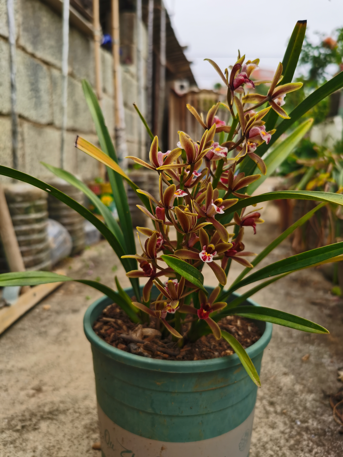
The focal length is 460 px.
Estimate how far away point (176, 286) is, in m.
0.56
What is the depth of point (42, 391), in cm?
86.1
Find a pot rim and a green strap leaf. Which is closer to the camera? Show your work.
Pot rim: pixel (167, 363), depth ≈ 52.8 cm
Green strap leaf: pixel (111, 172), depth ≈ 68.2 cm
Depths: 52.8 < 68.2
Answer: pot rim
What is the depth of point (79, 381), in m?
0.90
